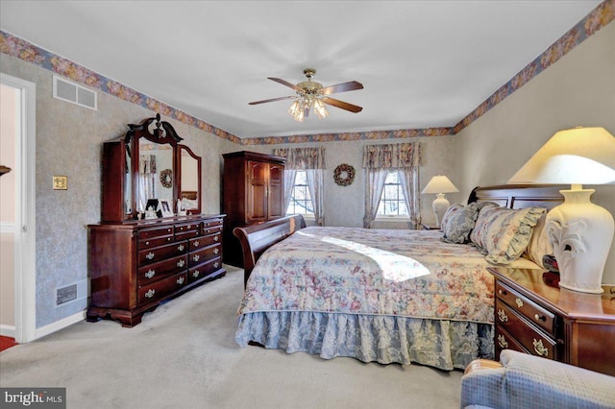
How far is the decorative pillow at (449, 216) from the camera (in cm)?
326.8
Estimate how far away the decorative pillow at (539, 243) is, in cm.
201.4
